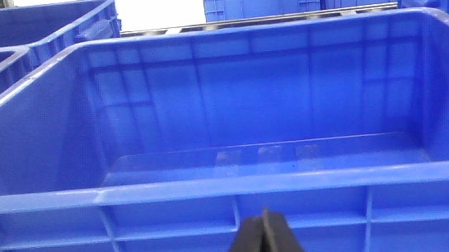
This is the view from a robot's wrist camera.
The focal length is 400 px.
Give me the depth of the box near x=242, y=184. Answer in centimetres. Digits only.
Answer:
19.8
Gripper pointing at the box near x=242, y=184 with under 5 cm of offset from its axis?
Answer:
Yes
